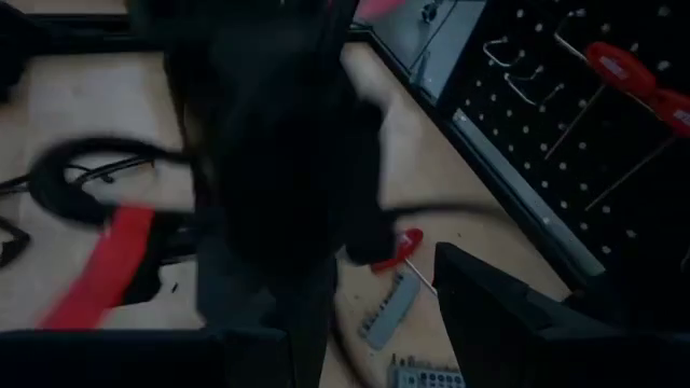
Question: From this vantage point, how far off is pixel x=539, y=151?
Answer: That's 42.7 centimetres.

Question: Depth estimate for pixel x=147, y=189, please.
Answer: About 37.3 centimetres from the camera.

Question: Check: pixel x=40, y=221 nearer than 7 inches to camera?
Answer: nope

